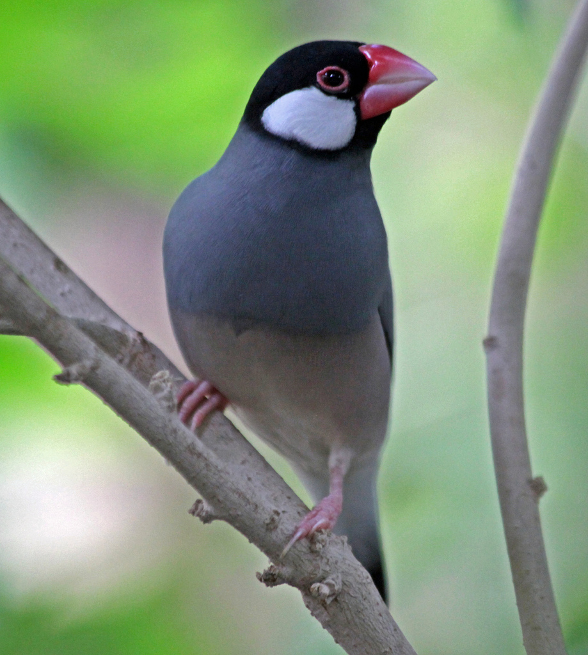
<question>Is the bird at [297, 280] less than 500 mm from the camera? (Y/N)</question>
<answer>Y</answer>
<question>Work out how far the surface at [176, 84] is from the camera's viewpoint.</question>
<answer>318 mm</answer>
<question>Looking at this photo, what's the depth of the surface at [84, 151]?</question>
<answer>313 mm</answer>
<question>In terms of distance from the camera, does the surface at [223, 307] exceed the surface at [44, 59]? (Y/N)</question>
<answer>N</answer>
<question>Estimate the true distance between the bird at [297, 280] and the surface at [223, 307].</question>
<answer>17 mm</answer>
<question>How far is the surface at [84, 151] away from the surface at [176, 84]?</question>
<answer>33 mm</answer>
